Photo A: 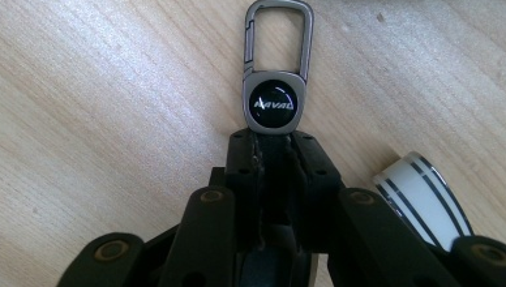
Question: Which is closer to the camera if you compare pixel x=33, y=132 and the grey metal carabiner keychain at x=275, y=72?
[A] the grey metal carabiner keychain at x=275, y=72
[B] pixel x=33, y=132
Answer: [A] the grey metal carabiner keychain at x=275, y=72

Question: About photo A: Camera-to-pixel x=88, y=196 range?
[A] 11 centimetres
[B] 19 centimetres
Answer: [A] 11 centimetres

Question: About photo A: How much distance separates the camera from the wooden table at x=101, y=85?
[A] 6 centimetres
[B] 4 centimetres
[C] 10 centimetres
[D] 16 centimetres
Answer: [C] 10 centimetres

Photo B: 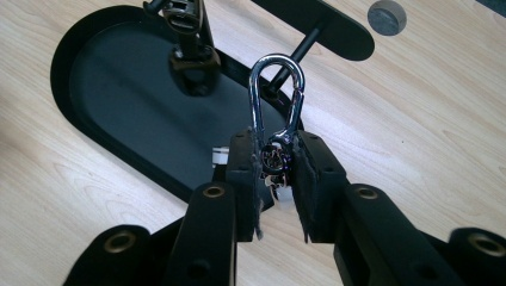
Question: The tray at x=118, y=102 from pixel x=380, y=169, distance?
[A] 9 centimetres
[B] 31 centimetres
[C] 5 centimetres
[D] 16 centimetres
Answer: [B] 31 centimetres

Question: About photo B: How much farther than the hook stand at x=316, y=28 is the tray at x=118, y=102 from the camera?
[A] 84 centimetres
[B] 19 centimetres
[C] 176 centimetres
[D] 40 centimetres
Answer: [B] 19 centimetres

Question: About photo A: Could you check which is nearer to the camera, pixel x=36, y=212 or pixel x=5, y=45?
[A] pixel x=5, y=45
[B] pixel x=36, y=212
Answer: [A] pixel x=5, y=45

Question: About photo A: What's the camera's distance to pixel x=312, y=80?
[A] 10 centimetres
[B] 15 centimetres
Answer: [A] 10 centimetres

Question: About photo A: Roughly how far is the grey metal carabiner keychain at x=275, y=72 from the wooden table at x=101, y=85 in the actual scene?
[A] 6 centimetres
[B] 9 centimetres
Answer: [A] 6 centimetres

